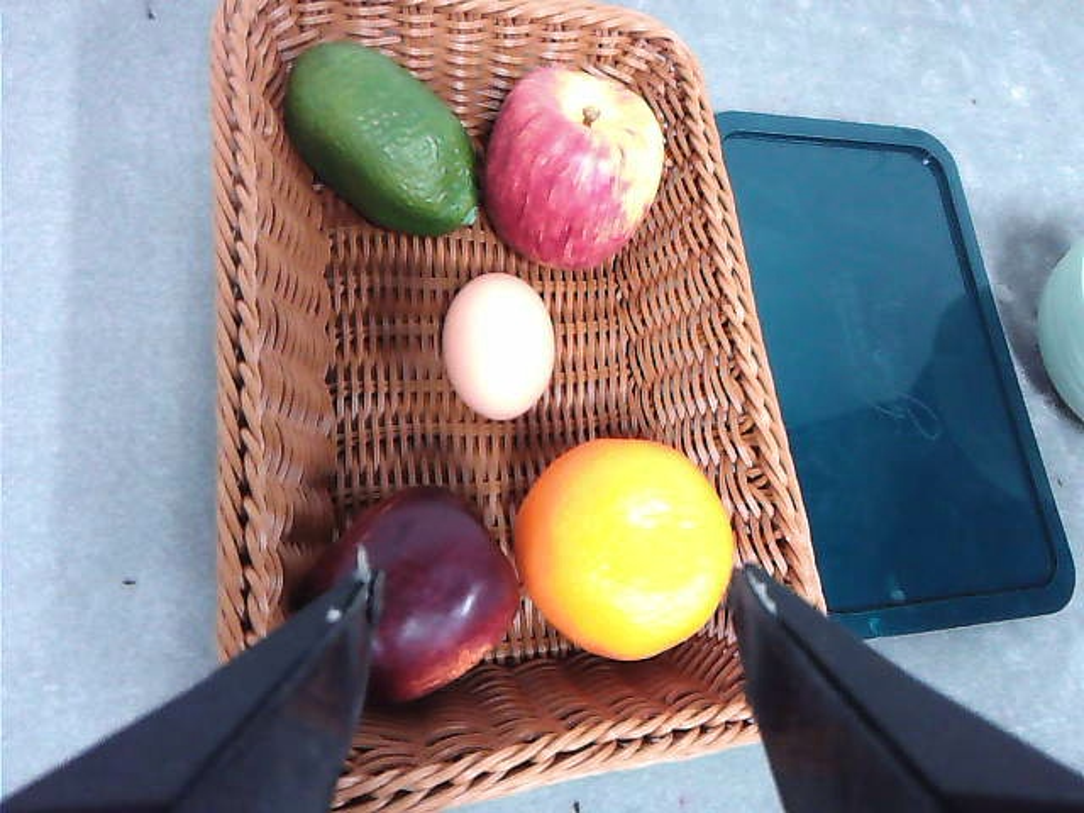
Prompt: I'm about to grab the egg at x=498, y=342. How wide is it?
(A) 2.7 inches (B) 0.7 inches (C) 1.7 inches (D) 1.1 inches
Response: C

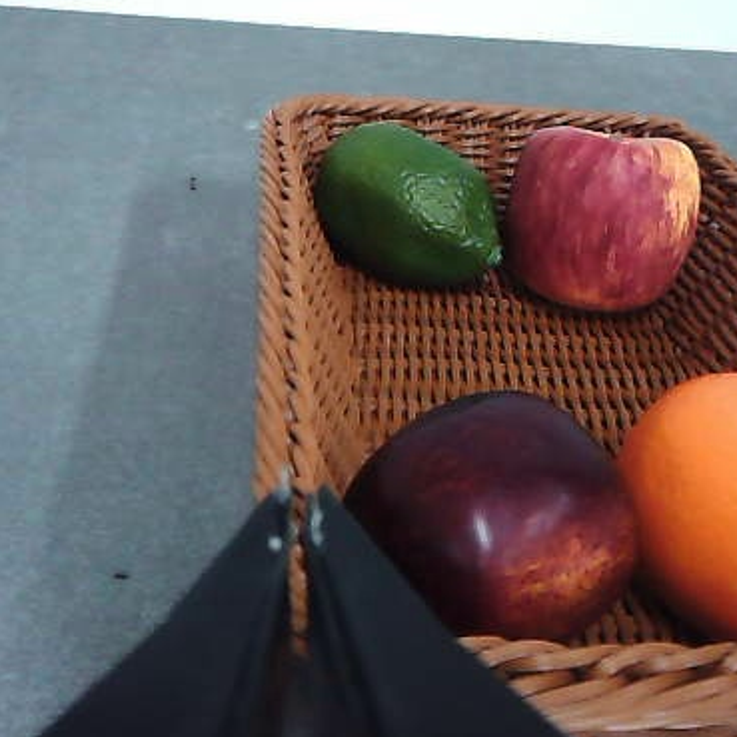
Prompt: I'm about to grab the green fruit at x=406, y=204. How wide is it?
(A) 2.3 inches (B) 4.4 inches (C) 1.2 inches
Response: A

